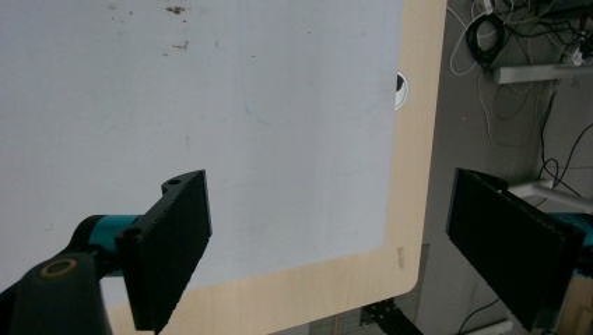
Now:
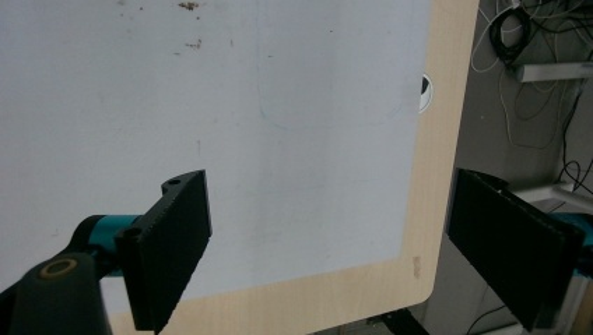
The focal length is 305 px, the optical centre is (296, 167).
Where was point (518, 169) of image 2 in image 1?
[500, 168]
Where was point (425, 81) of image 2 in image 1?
[400, 79]
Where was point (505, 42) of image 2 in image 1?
[481, 46]
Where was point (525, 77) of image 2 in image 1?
[501, 79]
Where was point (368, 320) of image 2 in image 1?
[361, 320]
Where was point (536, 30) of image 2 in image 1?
[509, 34]
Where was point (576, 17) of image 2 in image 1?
[546, 22]
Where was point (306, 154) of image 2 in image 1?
[290, 148]
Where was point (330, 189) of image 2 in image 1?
[314, 181]
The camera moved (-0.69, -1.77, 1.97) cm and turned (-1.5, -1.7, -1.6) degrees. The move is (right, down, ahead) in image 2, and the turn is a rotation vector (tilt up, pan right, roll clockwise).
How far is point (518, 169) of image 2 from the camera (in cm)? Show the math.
Same point in image 1: (500, 168)
Lens distortion: small
With the camera's turn undone = (500, 168) rotated by (1.5, 1.7, 1.6) degrees = (513, 166)
Shift in x = 513 - 518 = -5 px, too small to triangulate
Estimated depth: about 140.8 cm
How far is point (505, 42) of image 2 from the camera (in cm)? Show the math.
Same point in image 1: (481, 46)
Lens distortion: small
With the camera's turn undone = (481, 46) rotated by (1.5, 1.7, 1.6) degrees = (499, 40)
Shift in x = 499 - 505 = -6 px, too small to triangulate
Estimated depth: about 116.1 cm
